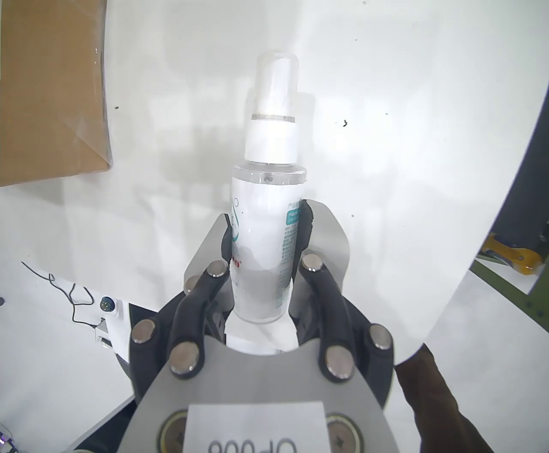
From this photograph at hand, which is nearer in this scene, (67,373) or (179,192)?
(179,192)

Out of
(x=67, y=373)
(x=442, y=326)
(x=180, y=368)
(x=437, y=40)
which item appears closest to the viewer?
(x=180, y=368)

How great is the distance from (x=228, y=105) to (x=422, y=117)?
0.396ft

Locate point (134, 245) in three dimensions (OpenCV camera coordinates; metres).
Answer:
(-0.112, 0.024, 0.170)

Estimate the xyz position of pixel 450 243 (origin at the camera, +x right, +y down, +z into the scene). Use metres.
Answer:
(0.123, 0.018, 0.129)

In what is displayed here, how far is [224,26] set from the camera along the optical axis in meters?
0.123

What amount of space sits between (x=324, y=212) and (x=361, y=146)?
0.176ft

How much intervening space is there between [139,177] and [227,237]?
93mm

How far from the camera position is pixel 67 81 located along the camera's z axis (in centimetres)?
13.7

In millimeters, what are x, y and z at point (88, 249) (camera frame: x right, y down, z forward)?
(-164, 31, 183)

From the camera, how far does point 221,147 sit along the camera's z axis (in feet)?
0.450

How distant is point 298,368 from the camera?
55 millimetres

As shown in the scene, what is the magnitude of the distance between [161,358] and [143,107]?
0.155 metres

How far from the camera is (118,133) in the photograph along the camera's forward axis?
0.485ft

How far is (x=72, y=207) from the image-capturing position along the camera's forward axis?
177mm

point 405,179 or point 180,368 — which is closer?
point 180,368

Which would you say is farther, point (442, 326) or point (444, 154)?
point (442, 326)

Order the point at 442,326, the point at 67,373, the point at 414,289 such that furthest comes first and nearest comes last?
the point at 67,373, the point at 442,326, the point at 414,289

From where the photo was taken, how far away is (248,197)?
9.9 centimetres

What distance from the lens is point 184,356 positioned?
0.181 feet

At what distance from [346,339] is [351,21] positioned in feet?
0.536

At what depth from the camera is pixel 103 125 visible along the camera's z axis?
0.152 metres

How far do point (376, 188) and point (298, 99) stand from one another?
7.5 centimetres
